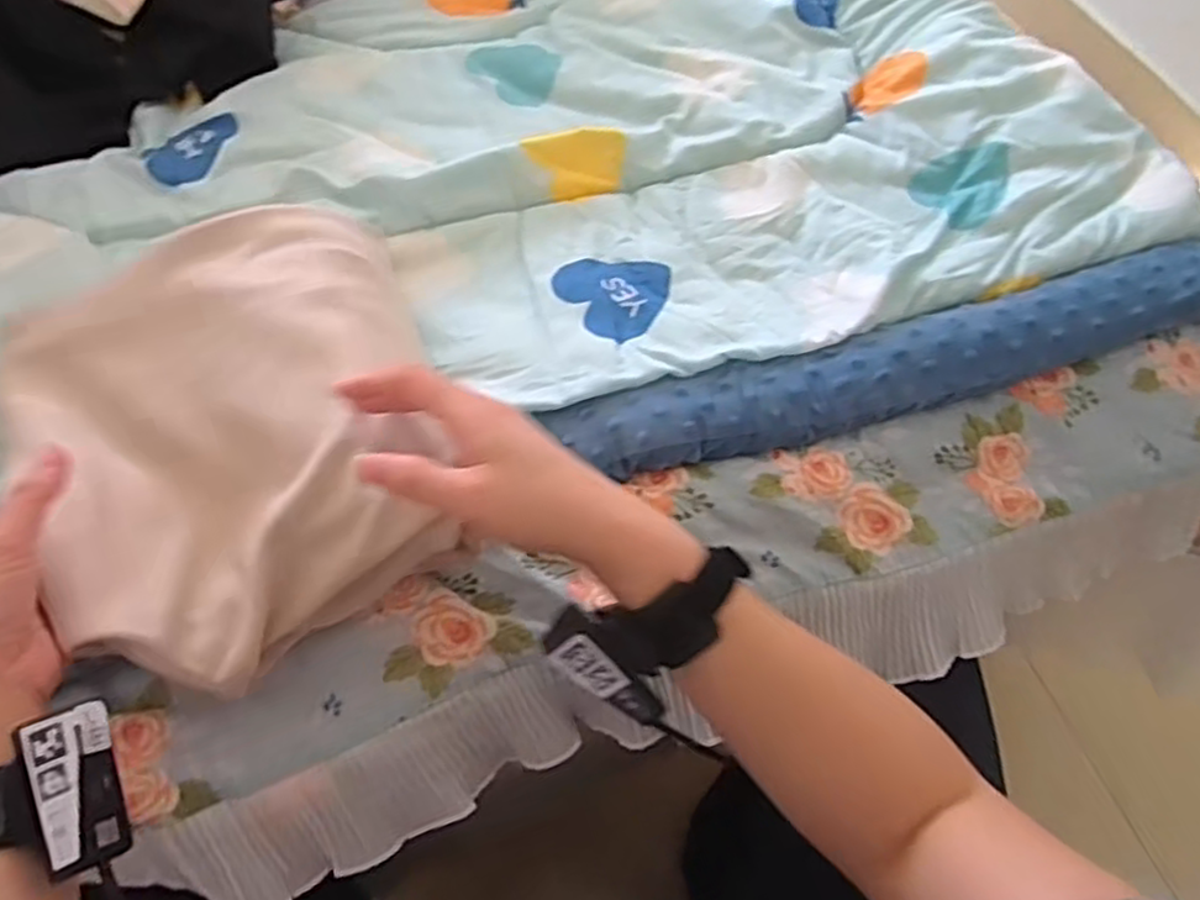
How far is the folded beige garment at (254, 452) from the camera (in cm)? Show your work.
Endpoints: (151, 250), (261, 672)
Physical size ≈ 26.6 cm
Size in the image = sqrt((261 - 151)^2 + (672 - 250)^2) = 436 px
Focal length ≈ 840 px
Depth = focal length * physical size / size in the image = 840 * 26.6 / 436 = 51.2 cm
